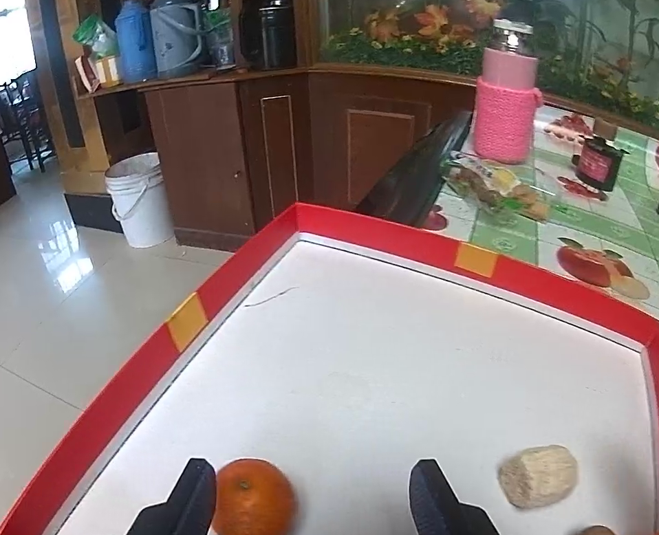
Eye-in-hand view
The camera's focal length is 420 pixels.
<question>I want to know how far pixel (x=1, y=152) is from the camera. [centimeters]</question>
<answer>The depth of pixel (x=1, y=152) is 258.5 cm.</answer>
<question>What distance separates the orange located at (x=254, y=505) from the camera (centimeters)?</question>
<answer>In this image, the depth of the orange located at (x=254, y=505) is roughly 11.8 cm.</answer>
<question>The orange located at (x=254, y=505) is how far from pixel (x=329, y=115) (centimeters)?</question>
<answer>The segment joining pixel (x=329, y=115) and the orange located at (x=254, y=505) has a length of 144.4 cm.</answer>
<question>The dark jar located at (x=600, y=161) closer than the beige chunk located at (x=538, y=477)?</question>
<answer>no</answer>
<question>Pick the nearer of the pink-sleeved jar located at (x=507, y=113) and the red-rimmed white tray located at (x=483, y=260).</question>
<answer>Of the pink-sleeved jar located at (x=507, y=113) and the red-rimmed white tray located at (x=483, y=260), the lower depth value goes to the red-rimmed white tray.</answer>
